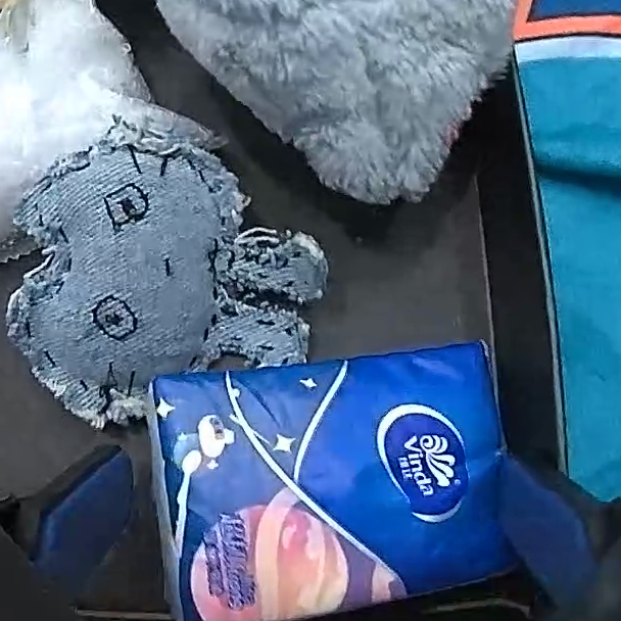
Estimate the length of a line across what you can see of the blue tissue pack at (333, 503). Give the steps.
True size ~ 5.0 cm
Edge pixels: (316, 362), (346, 610)
Size in the image = sqrt((346 - 316)**2 + (610 - 362)**2) = 250 px
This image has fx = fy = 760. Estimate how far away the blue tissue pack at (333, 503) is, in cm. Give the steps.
Depth = focal length * true size / size in the image = 760 * 5.0 / 250 = 15.2 cm
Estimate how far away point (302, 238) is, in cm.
16.1
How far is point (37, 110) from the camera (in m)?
0.163
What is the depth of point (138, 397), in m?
0.161
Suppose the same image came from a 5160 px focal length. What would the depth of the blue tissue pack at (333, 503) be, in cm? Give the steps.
Depth = focal length * true size / size in the image = 5160 * 5.0 / 250 = 103.2 cm
